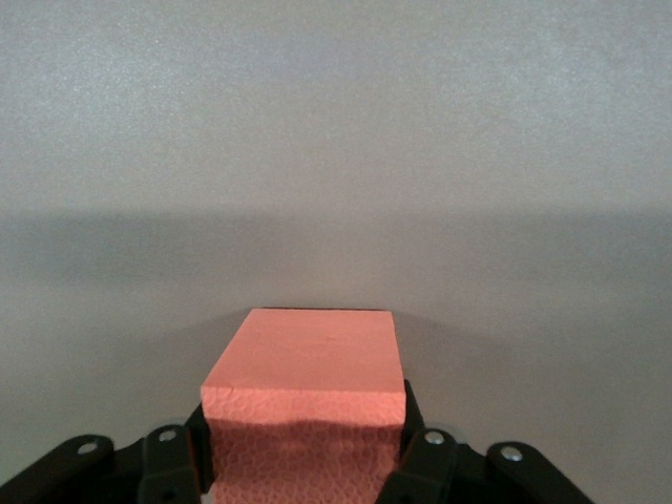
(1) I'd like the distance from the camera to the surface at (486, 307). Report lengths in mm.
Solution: 173
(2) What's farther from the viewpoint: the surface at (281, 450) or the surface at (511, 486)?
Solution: surface at (281, 450)
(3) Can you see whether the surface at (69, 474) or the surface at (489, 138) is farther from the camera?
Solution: surface at (489, 138)
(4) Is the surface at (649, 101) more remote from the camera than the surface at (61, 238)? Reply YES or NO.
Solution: NO.
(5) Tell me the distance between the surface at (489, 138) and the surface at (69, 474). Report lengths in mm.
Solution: 167
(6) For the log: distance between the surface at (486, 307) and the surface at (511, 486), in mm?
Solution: 87
